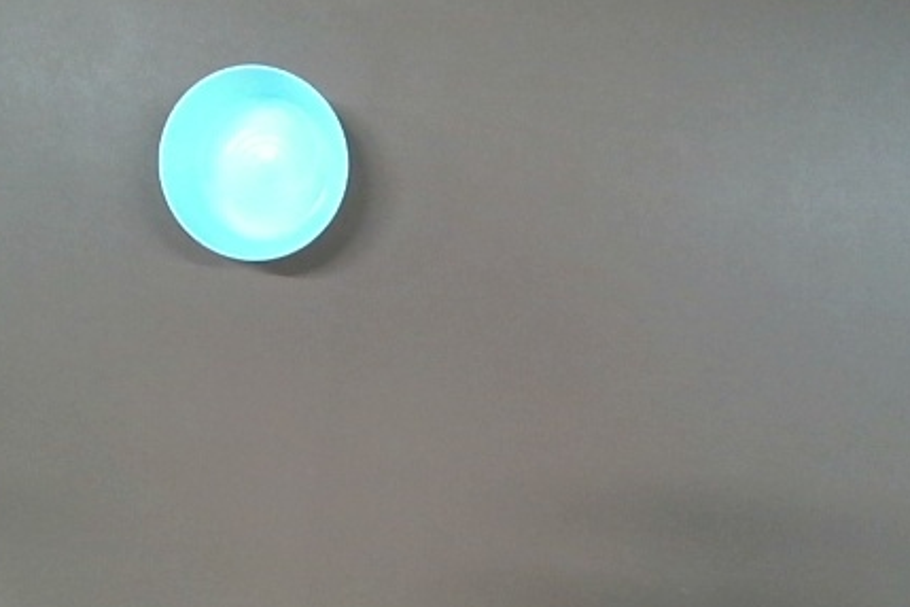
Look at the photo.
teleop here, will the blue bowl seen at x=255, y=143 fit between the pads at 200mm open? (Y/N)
Y
